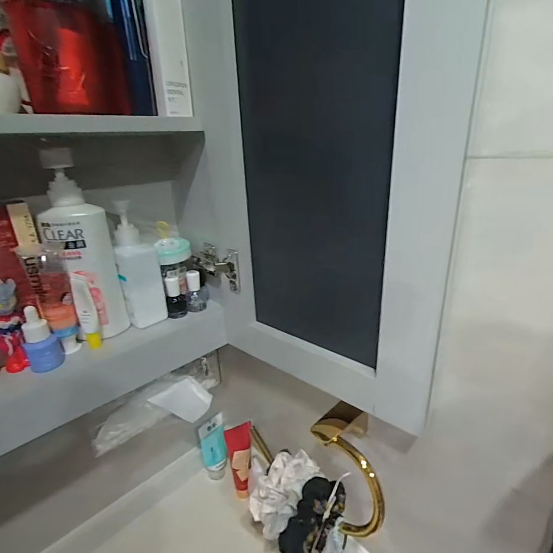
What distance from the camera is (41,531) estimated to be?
0.533 meters

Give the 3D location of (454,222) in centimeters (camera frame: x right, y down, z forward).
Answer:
(14.9, -4.5, 28.5)

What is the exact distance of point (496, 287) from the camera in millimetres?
289

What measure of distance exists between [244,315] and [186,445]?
1.222 feet

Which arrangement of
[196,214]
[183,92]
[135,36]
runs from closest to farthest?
[135,36] → [183,92] → [196,214]

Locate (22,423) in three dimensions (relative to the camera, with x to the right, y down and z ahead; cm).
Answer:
(-26.8, 15.5, 35.9)

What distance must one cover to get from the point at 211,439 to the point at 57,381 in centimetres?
38.1

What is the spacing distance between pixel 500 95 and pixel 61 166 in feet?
1.444

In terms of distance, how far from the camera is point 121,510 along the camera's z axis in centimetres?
60.9

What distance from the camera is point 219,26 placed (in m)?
0.378

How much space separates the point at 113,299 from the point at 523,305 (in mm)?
452

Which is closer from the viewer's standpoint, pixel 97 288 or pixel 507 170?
pixel 507 170

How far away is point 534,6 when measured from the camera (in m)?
0.219

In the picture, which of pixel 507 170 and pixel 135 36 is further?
pixel 135 36

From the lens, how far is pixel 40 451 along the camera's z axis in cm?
50.3

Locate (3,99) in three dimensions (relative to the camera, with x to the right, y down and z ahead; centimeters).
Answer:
(-28.2, -18.3, 35.2)

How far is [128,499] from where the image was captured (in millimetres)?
620

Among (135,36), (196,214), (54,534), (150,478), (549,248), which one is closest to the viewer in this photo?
(549,248)

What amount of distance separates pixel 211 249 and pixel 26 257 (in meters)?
0.225

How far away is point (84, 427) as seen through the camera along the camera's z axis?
55.1cm

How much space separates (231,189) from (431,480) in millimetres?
436

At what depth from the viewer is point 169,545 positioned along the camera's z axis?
1.935ft

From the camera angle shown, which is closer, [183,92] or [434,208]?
[434,208]
